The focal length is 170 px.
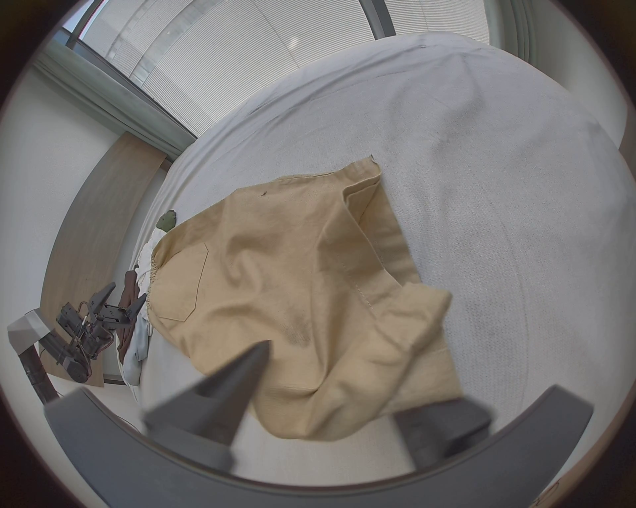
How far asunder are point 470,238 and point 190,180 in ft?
2.352

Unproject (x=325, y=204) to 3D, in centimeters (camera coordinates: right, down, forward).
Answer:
(0.8, -5.1, 16.9)

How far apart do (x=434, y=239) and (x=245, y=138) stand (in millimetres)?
480

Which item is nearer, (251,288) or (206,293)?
(251,288)

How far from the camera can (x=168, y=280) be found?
24.4cm

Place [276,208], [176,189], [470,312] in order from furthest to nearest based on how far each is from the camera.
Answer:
1. [176,189]
2. [276,208]
3. [470,312]

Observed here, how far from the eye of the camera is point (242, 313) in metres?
0.157

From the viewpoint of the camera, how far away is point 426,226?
125 mm

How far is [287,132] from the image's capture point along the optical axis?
0.286 metres

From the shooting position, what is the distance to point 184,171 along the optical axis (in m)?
0.597

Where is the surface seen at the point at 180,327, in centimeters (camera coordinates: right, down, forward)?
(-19.7, 10.5, 19.3)

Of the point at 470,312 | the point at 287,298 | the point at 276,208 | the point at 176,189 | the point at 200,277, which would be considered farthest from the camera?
the point at 176,189

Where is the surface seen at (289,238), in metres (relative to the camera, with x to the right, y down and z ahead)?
(-0.029, -0.016, 0.170)

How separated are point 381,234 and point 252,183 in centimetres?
23.3

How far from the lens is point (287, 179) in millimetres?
198

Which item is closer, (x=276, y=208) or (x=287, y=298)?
(x=287, y=298)

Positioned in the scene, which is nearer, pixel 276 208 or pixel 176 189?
pixel 276 208

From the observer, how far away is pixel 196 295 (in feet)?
0.679

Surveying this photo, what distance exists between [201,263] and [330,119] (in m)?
0.314

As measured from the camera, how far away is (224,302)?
17.0 centimetres

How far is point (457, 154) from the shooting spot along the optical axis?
0.131 meters

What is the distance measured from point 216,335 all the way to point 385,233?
0.194m

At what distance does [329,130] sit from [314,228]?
18.6cm
